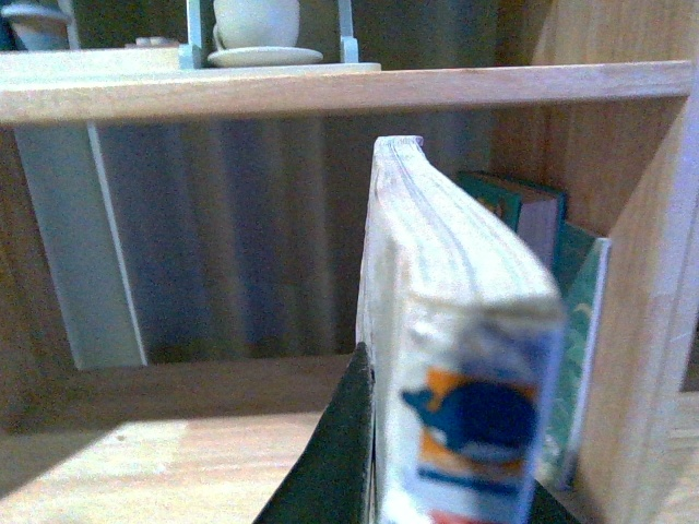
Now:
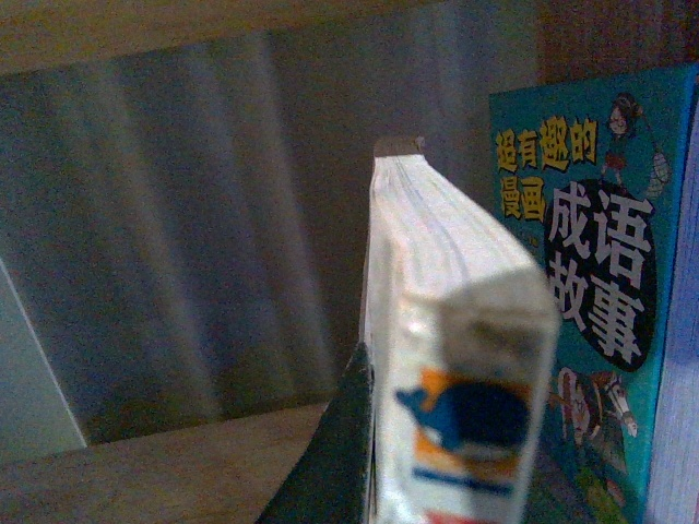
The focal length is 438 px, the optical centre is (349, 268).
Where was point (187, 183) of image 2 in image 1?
[249, 196]
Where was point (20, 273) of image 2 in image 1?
[123, 241]
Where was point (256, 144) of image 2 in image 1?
[301, 176]
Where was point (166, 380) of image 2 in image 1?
[210, 332]
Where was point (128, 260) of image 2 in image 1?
[198, 243]
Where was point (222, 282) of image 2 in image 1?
[262, 267]
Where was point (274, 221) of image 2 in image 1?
[306, 230]
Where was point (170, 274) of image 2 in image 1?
[226, 257]
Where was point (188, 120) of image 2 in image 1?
[257, 153]
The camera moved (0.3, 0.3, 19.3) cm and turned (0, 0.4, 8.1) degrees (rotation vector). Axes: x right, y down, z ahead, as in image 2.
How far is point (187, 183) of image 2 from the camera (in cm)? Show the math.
Match in image 1: (249, 196)
Lens distortion: small
Corrected for the turn = (249, 196) rotated by (0, -0.4, -8.1) degrees = (237, 211)
Disparity in x = 237 − 187 = 50 px
Pixels from centre = 237 − 349 = -112 px
Depth = (focal length × move right − pixels from centre × move ahead) / disparity = (438 × 0.3 − (-112) × 19.3) / 50 = (131.4 − (-2161.6)) / 50 = 2293 / 50 = 45.9 cm
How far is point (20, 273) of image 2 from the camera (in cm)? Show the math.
Match in image 1: (123, 241)
Lens distortion: small
Corrected for the turn = (123, 241) rotated by (0, -0.4, -8.1) degrees = (118, 273)
Disparity in x = 118 − 20 = 98 px
Pixels from centre = 118 − 349 = -231 px
Depth = (focal length × move right − pixels from centre × move ahead) / disparity = (438 × 0.3 − (-231) × 19.3) / 98 = (131.4 − (-4458.3)) / 98 = 4589.7 / 98 = 46.8 cm
